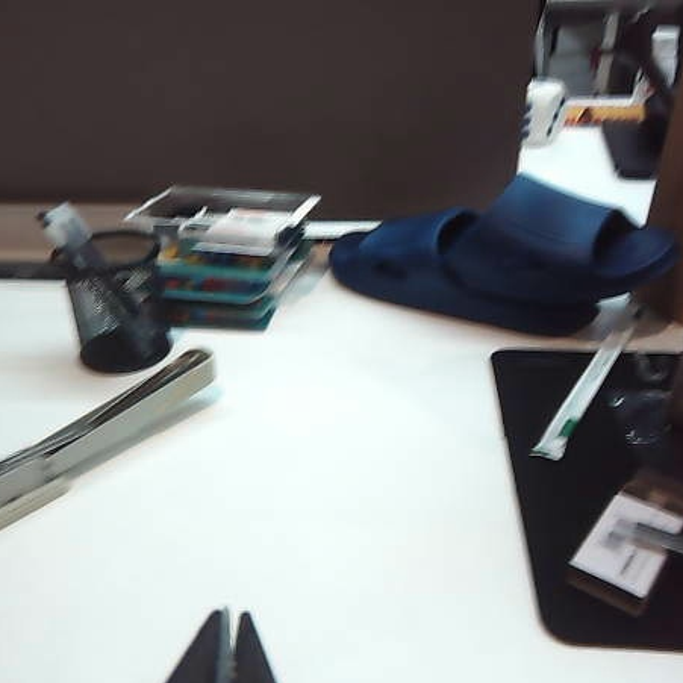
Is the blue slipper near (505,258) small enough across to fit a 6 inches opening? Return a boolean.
True

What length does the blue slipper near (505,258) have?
Around 5.6 inches.

